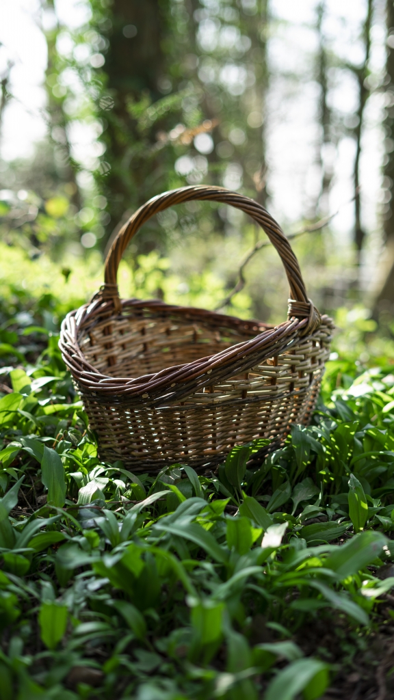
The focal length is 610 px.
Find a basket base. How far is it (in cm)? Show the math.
Pixel: (200, 431)
Edges: (100, 446), (312, 412)
Size in pixels = √((312 - 100)² + (446 - 412)²) = 215 px
Physical size ≈ 31.3 cm
Distance from the camera = focal length × physical size / size in pixels = 610 × 31.3 / 215 = 88.8 cm
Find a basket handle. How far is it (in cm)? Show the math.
Pixel: (224, 197)
Edges: (125, 223), (298, 264)
Size in pixels = √((298 - 125)² + (264 - 223)²) = 178 px
Physical size ≈ 27.3 cm
Distance from the camera = focal length × physical size / size in pixels = 610 × 27.3 / 178 = 93.6 cm
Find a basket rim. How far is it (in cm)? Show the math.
Pixel: (174, 374)
Edges: (63, 357), (332, 327)
Size in pixels = √((332 - 63)² + (357 - 327)²) = 271 px
Physical size ≈ 36.7 cm
Distance from the camera = focal length × physical size / size in pixels = 610 × 36.7 / 271 = 82.6 cm
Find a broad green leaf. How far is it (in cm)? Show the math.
Pixel: (196, 538)
Edges: (159, 521), (227, 556)
Size in pixels = √((227 - 159)² + (556 - 521)²) = 76 px
Physical size ≈ 8.3 cm
Distance from the camera = focal length × physical size / size in pixels = 610 × 8.3 / 76 = 66.6 cm
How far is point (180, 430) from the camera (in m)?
0.865
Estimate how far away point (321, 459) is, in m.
0.947
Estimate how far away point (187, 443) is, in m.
0.876
